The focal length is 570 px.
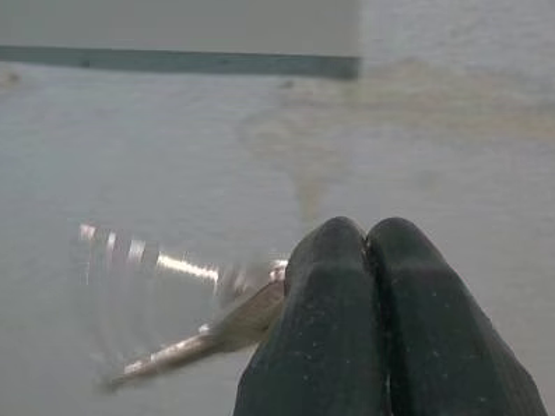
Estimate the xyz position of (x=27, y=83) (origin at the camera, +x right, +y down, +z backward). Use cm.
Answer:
(-13.3, -6.7, -30.9)

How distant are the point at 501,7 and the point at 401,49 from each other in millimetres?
41

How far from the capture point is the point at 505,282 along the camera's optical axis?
26.4 centimetres

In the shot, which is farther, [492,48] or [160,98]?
[160,98]

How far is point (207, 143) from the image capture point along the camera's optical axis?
28.6 cm

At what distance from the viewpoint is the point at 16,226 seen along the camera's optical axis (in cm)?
37.6

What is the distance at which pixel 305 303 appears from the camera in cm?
7.0

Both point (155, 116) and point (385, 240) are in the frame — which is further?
point (155, 116)

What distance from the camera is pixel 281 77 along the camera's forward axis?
0.252 meters

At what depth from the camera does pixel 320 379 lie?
0.059 metres

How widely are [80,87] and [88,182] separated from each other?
58 millimetres

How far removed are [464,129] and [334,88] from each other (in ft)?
0.192

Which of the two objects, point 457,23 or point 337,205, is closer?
point 457,23

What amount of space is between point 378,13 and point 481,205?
0.316ft

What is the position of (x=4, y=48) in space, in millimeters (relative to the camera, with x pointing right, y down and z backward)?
(-142, -83, -302)

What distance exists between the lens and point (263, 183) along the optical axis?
0.287 metres

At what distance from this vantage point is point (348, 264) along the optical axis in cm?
7.7
